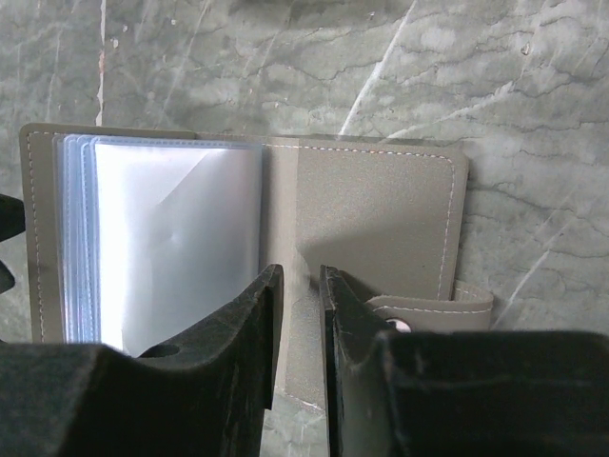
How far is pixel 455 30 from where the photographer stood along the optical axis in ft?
0.40

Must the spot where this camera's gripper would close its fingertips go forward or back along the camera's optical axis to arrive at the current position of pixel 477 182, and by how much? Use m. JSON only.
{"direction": "back", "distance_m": 0.023}

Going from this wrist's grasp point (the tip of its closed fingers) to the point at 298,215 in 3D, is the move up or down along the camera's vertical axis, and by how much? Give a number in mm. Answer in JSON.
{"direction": "up", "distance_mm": 23}

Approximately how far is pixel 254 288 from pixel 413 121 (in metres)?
0.07

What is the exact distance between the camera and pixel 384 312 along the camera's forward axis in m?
0.14

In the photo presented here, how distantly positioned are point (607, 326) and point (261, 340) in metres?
0.10

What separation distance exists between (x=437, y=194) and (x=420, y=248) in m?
0.02

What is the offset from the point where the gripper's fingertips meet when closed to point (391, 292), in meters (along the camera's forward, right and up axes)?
(-0.006, 0.031, -0.004)

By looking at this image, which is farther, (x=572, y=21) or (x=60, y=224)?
(x=60, y=224)

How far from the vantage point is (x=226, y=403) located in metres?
0.06

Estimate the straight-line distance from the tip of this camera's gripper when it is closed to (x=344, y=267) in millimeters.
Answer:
16

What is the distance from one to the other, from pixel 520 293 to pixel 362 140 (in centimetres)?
7.1

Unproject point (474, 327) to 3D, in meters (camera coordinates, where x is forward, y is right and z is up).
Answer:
(0.132, 0.055, -0.032)

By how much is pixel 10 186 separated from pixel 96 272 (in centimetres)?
14.8

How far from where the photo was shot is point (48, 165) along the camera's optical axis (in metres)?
0.14

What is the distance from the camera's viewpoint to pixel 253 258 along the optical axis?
162 mm

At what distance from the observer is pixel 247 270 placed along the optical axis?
6.31 inches

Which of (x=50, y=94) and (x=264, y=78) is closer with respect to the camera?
(x=264, y=78)

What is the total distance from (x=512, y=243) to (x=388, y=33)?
0.08m

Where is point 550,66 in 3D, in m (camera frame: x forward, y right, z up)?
(0.112, 0.069, 0.045)

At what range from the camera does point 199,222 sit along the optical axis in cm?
14.6

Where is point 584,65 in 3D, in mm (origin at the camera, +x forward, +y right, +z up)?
(108, 76, 44)

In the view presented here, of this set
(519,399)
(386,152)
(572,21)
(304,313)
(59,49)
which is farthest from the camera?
(59,49)

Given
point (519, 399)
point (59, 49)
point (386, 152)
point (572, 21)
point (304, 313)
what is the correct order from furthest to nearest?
point (59, 49) → point (304, 313) → point (386, 152) → point (572, 21) → point (519, 399)

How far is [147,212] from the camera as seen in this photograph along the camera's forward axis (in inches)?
5.58

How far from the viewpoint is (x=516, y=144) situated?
119 millimetres

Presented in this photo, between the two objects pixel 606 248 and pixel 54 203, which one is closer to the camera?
pixel 606 248
